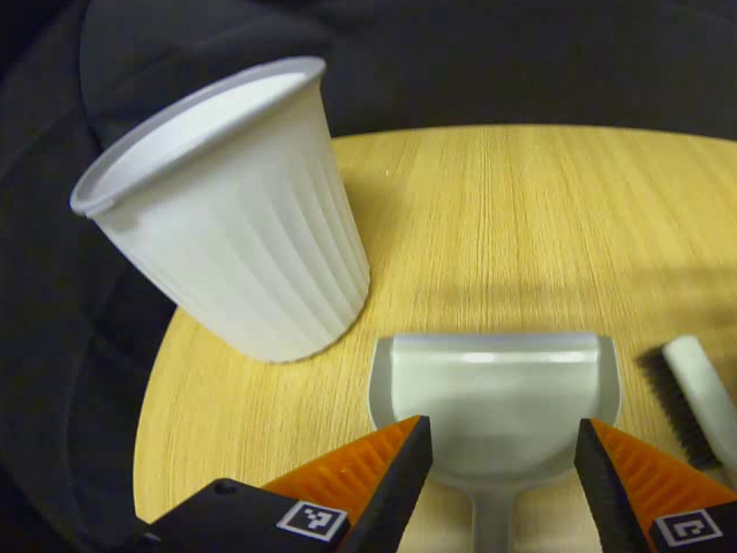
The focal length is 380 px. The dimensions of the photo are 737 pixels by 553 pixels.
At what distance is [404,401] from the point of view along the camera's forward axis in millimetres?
205

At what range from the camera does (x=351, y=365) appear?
0.25m

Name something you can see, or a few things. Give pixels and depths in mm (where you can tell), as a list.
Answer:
- wooden table (572, 217)
- white ribbed cup (238, 217)
- small white broom (711, 413): 119 mm
- pale grey dustpan (497, 402): 187 mm

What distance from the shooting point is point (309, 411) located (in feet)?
0.77

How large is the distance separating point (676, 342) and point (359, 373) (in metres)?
0.20

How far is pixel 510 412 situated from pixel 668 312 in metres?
0.14

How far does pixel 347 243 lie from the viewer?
223 millimetres

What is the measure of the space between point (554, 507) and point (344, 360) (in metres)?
0.17

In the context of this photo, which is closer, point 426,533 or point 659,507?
point 659,507

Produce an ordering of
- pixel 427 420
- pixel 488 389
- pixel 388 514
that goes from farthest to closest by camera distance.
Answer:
pixel 488 389 > pixel 427 420 > pixel 388 514

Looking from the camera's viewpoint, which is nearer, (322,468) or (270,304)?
(322,468)

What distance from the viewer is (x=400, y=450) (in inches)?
4.35

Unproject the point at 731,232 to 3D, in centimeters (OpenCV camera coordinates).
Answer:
(31.4, -4.9, 20.6)

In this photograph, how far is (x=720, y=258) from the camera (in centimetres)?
19.7

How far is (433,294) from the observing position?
263 millimetres

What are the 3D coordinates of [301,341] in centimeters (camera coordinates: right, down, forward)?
(-4.6, 4.7, 24.1)

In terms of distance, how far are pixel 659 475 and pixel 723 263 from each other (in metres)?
0.25

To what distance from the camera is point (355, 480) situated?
9.2 centimetres
